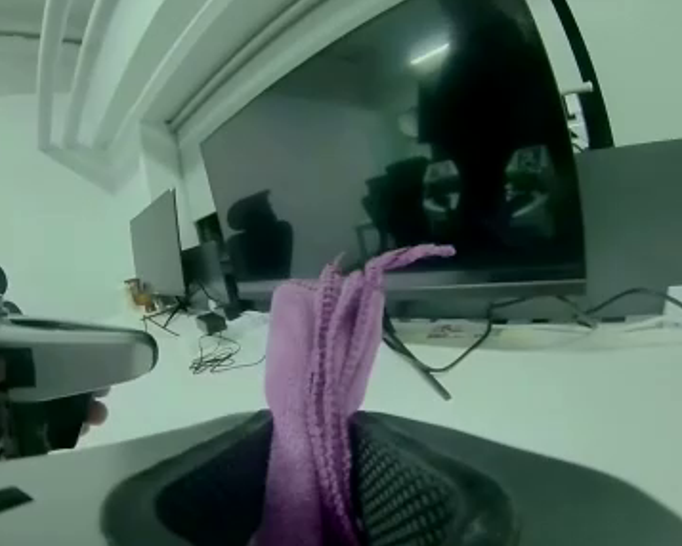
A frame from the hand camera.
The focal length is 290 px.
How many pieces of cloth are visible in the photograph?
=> There is one piece of cloth.
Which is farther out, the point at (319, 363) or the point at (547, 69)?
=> The point at (547, 69)
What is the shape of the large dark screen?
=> The large dark screen is rectangular.
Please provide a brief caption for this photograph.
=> Gripper holding a purple cloth
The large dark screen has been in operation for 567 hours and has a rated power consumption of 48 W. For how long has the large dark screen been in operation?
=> 567 hours
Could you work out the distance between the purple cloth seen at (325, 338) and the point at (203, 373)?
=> Around 0.504 m
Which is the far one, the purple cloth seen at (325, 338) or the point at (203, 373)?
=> The point at (203, 373)
